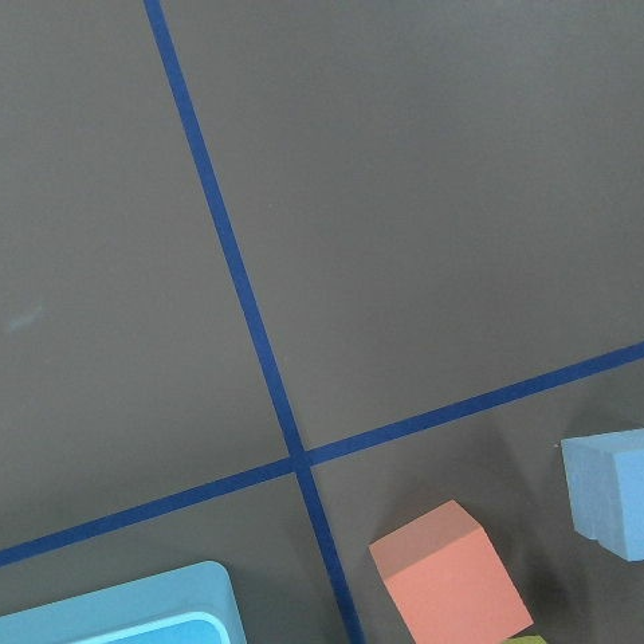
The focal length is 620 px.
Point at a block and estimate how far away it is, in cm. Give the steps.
Pixel: (444, 576)
Opposite edges: (400, 613), (500, 558)
Apparent size = √((500 - 400)² + (613 - 558)²) = 114 px
Physical size ≈ 6.1 cm
Depth = focal length × physical size / apparent size = 620 × 6.1 / 114 = 33.2 cm
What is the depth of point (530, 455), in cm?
39.6
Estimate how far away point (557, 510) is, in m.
0.396
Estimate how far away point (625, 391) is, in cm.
39.7
